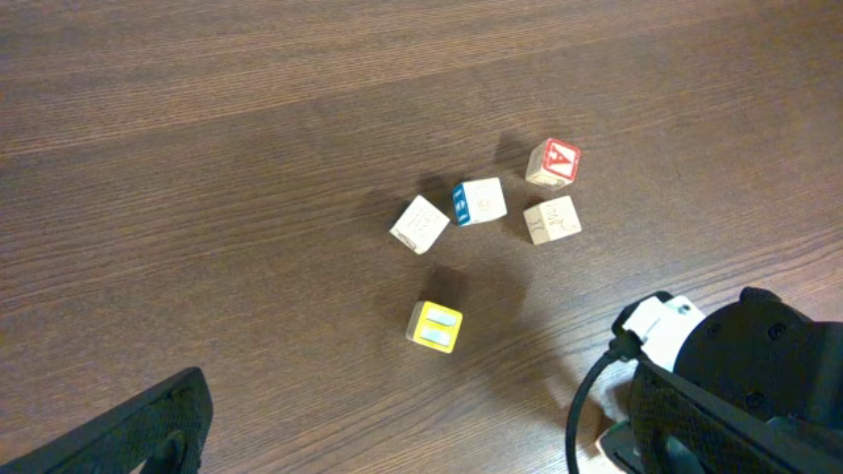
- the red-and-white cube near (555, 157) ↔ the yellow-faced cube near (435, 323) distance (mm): 168
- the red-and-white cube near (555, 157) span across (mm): 39
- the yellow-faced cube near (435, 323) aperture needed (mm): 35
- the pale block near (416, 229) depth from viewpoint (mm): 315
